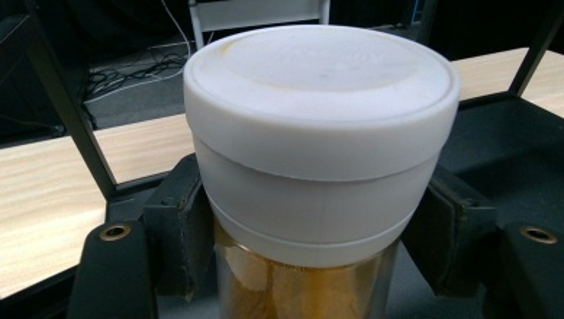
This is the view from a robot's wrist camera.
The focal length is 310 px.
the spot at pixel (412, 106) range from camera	2.1 inches.
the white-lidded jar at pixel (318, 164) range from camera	2.1 inches.
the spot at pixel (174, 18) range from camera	71.7 inches.
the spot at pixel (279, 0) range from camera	69.3 inches.
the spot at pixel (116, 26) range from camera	71.1 inches.
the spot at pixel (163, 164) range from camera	10.9 inches.
